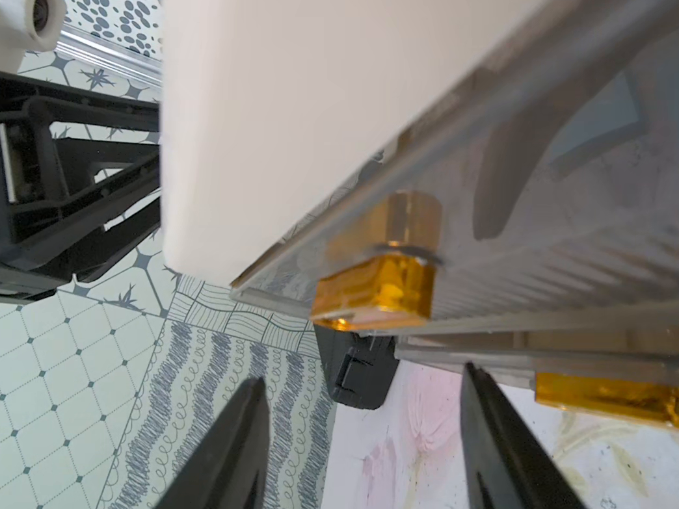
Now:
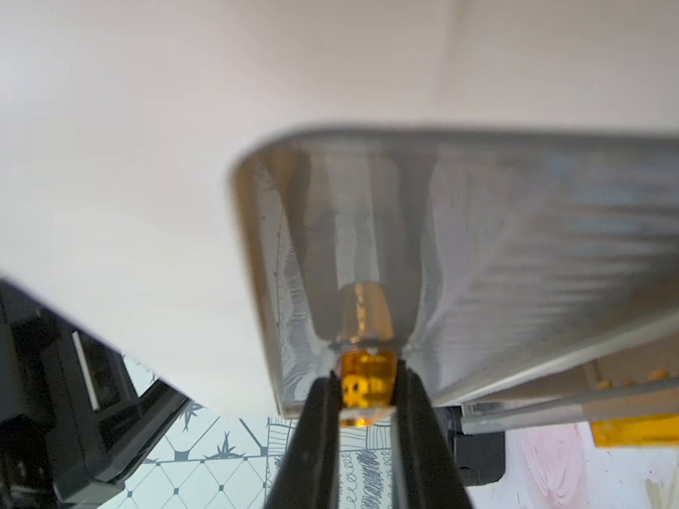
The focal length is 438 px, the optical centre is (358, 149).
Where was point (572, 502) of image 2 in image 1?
[438, 450]
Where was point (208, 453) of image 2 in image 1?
[108, 297]
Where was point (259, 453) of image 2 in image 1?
[159, 313]
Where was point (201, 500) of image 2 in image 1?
[90, 337]
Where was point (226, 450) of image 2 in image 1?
[126, 300]
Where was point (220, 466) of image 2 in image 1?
[117, 312]
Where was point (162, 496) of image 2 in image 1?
[51, 321]
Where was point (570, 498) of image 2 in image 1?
[437, 446]
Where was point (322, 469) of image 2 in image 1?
moved
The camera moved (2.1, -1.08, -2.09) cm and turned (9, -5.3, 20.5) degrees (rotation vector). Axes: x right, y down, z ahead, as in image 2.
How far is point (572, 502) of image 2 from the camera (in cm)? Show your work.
Same point in image 1: (438, 450)
Lens distortion: small, but non-square pixels can throw off triangulation
Depth ≈ 34.6 cm
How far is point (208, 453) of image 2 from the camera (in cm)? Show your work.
Same point in image 1: (108, 297)
Lens distortion: small, but non-square pixels can throw off triangulation
Depth ≈ 58.3 cm
